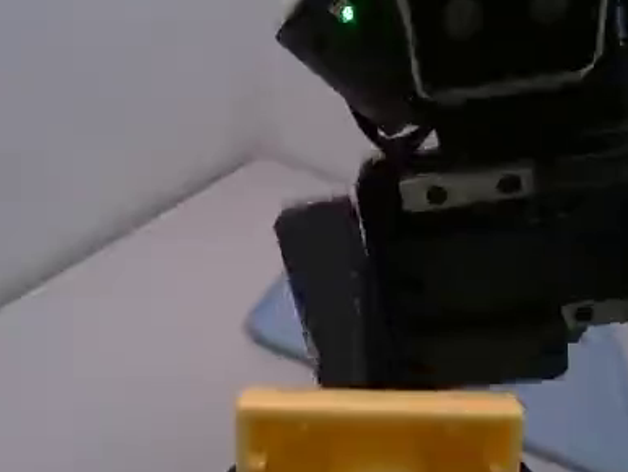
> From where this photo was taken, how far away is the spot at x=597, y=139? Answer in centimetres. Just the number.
15.3
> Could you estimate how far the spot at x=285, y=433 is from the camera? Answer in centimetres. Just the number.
6.6
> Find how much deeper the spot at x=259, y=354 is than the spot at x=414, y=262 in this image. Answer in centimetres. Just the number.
40.2
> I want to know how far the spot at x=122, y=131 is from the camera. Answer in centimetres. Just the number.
66.6
